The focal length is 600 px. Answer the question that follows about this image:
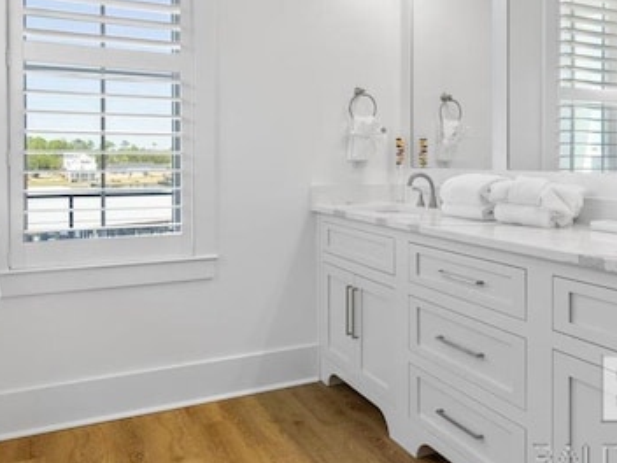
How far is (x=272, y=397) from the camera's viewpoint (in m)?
2.88

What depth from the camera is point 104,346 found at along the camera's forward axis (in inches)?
105

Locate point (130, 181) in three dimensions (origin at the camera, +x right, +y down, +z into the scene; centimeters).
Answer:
(-76, -22, 261)

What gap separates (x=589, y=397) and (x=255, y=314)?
173cm

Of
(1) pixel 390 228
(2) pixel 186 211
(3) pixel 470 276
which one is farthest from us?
(2) pixel 186 211

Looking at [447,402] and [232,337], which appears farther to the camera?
[232,337]

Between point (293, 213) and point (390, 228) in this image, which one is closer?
point (390, 228)

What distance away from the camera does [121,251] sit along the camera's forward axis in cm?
265

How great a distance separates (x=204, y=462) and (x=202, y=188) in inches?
44.5

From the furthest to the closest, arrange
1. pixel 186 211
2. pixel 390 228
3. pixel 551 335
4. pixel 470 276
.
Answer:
pixel 186 211 → pixel 390 228 → pixel 470 276 → pixel 551 335

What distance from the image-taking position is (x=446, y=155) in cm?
287

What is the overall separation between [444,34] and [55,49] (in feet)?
5.67

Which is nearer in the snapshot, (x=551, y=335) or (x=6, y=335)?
(x=551, y=335)

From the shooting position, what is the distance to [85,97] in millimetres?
2489

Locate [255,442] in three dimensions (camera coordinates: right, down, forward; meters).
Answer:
(-0.20, 0.81, 2.43)

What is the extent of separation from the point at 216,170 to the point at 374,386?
117cm

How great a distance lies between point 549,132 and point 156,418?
2018 millimetres

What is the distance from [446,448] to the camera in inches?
80.4

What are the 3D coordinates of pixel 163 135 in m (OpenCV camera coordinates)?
(-0.62, -0.42, 2.62)

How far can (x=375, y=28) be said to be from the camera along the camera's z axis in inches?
120

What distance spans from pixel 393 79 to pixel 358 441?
1.78 metres

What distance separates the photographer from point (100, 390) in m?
2.67

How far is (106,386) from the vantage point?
105 inches
